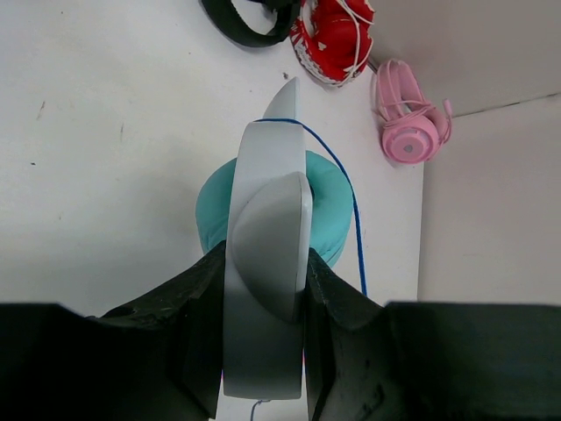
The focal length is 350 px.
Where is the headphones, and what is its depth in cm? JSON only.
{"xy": [415, 129], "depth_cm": 64.2}
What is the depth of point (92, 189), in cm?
30.0
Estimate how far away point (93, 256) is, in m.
0.299
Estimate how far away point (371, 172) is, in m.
0.667
